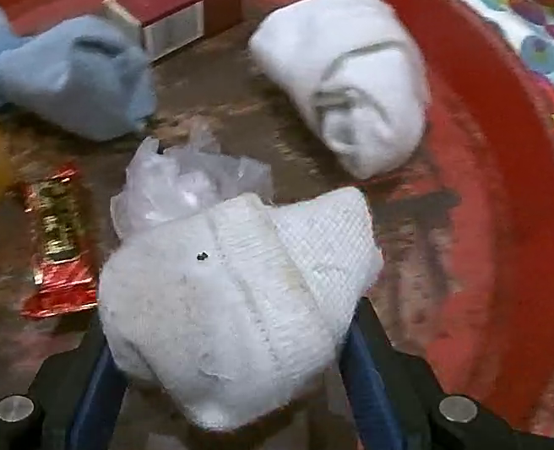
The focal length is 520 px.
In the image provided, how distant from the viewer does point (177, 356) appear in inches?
3.83

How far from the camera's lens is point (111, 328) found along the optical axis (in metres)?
0.099

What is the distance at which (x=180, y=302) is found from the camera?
0.100m

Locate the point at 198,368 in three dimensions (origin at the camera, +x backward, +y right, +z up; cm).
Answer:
(-9.7, -1.5, -2.8)

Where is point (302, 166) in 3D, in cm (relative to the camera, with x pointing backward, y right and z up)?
(-23.1, 1.2, 2.6)

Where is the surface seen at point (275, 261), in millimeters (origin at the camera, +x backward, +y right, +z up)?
(-107, 0, -8)

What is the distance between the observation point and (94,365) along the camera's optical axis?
0.091m

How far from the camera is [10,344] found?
0.181 metres

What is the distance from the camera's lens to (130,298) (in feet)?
0.331

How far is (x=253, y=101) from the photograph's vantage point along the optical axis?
0.247 meters

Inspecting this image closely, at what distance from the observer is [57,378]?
8.6cm

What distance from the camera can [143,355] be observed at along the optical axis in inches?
3.86
